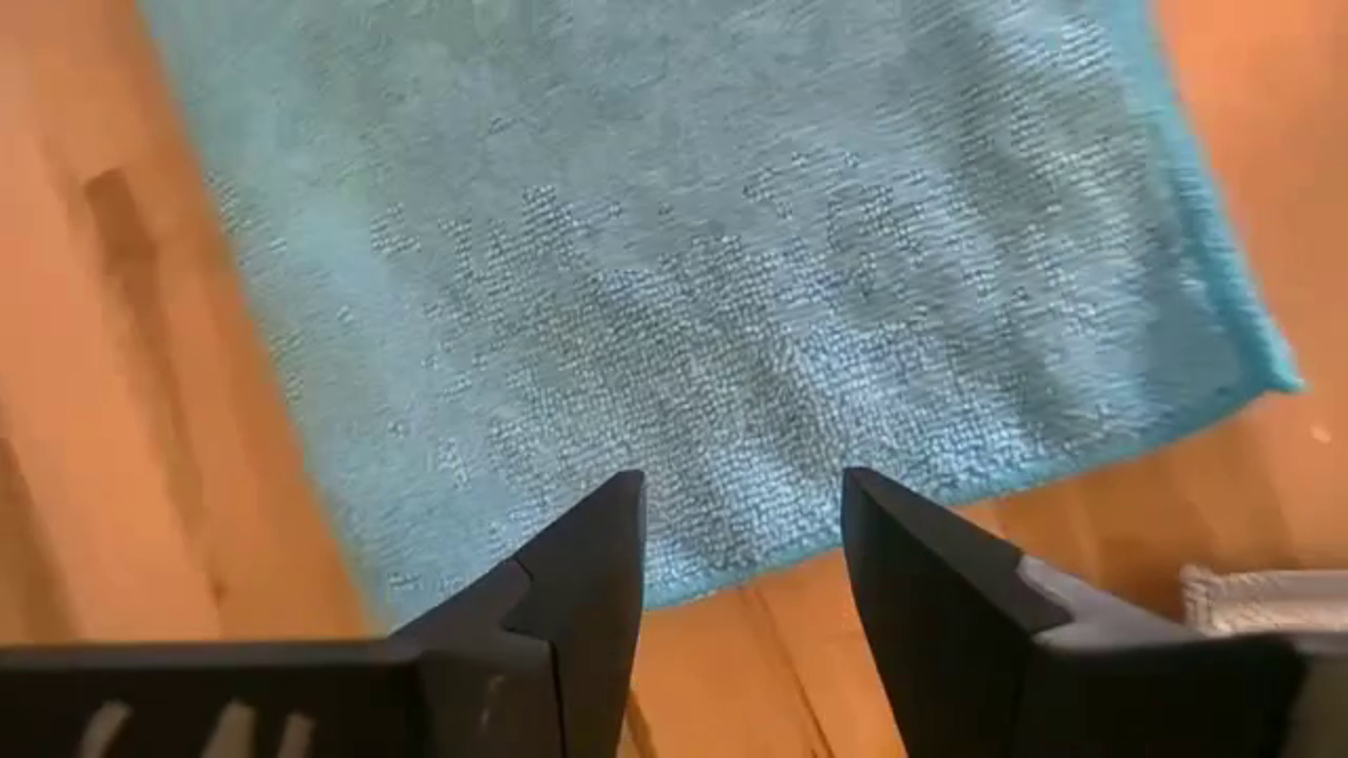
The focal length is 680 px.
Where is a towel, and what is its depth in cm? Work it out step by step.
Location: (738, 245)
Edge pixels: (255, 310), (1264, 310)
Span in pixels = 1264 - 255 = 1009 px
Actual span ≈ 22.2 cm
Depth = focal length × actual span / span in pixels = 680 × 22.2 / 1009 = 15.0 cm
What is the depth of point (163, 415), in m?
0.169
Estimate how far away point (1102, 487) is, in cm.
14.0
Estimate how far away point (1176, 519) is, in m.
0.138
